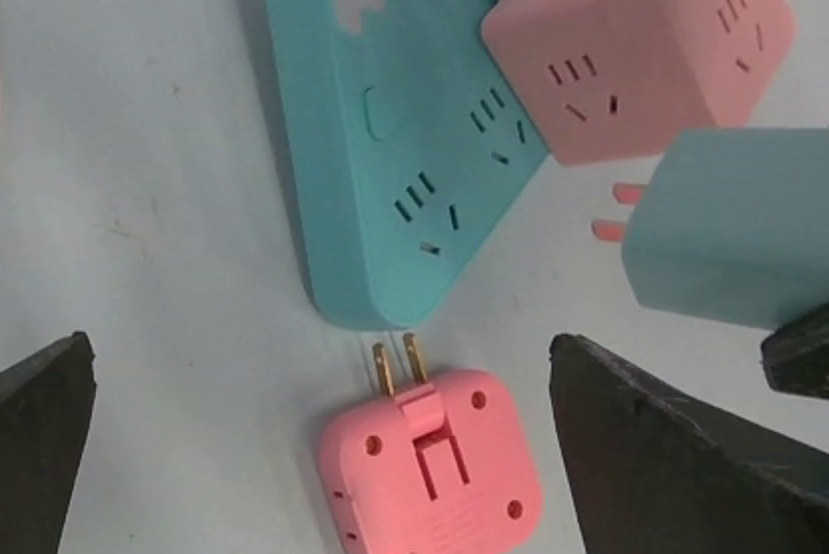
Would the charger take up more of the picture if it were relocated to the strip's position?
no
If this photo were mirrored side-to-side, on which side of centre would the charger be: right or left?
left
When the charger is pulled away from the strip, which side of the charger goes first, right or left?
right
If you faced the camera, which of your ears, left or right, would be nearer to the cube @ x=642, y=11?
left
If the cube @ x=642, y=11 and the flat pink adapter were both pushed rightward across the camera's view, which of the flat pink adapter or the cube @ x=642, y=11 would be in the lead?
the cube
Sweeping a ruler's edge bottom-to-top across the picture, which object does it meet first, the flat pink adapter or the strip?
the flat pink adapter
